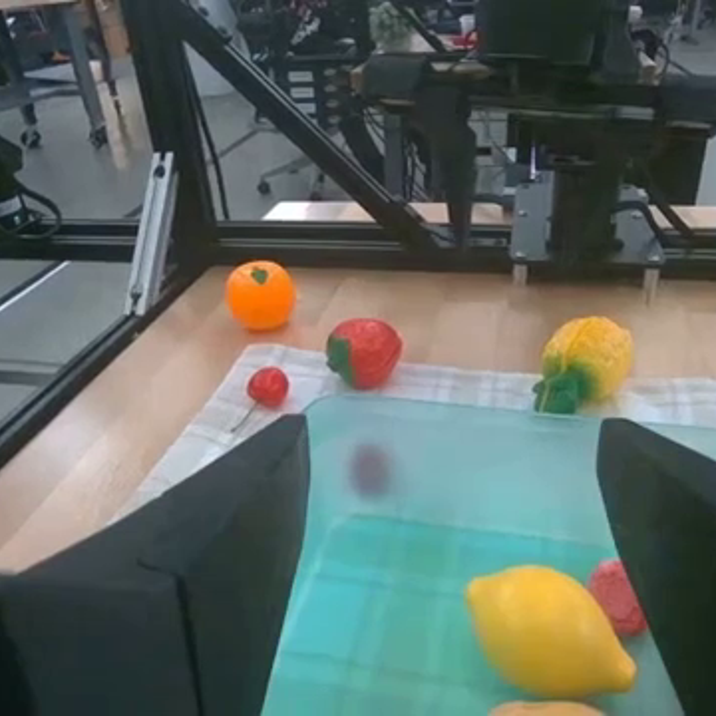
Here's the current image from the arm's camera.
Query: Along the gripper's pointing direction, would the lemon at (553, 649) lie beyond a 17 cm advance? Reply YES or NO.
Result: NO
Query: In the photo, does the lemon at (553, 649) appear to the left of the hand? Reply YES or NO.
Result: NO
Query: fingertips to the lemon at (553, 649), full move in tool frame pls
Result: 4.6 cm to the right, 11.8 cm down, 7.7 cm forward
